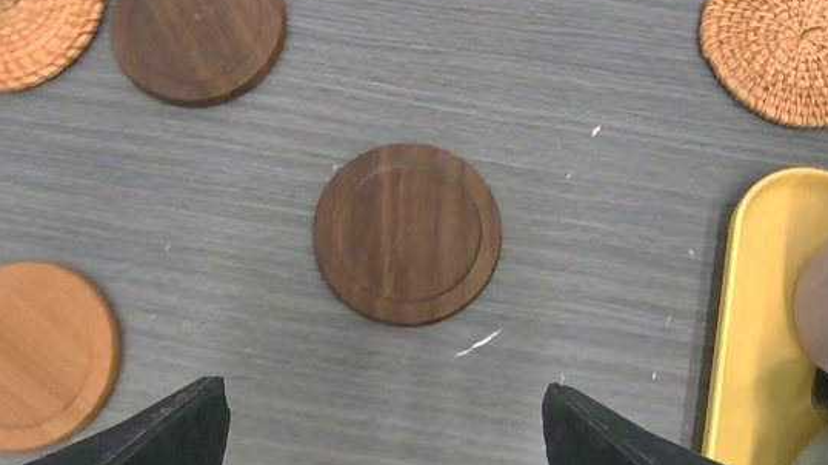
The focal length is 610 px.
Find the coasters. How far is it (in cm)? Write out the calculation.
Pixel: (407, 233)
Edge pixels: (313, 234), (502, 234)
Apparent size = 502 - 313 = 189 px
Actual size ≈ 9.0 cm
Distance = focal length · actual size / apparent size = 610 · 9.0 / 189 = 29.0 cm
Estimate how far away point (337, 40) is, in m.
0.310
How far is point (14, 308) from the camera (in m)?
0.283
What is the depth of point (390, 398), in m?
0.281
